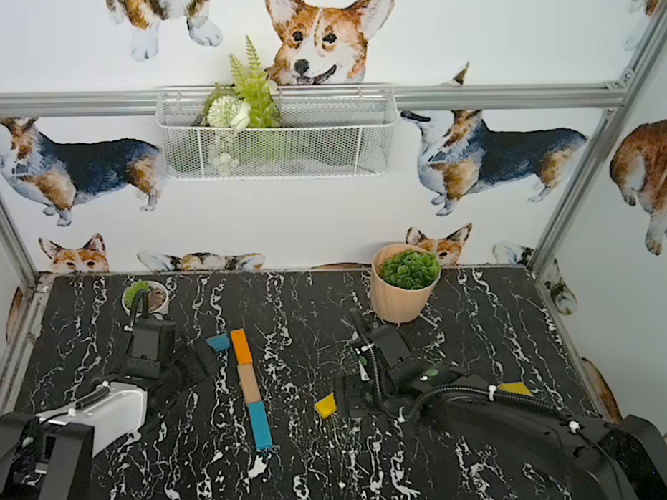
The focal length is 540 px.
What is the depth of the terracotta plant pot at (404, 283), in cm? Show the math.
Edges: (370, 283), (437, 283)
True size ≈ 13.3 cm
Size in pixels = 437 − 370 = 67 px
Depth = focal length × true size ÷ size in pixels = 540 × 13.3 ÷ 67 = 107.2 cm
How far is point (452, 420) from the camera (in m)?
0.62
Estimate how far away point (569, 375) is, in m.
1.06
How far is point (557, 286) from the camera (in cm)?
122.8
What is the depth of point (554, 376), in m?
1.05
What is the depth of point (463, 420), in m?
0.60
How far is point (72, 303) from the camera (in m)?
1.19
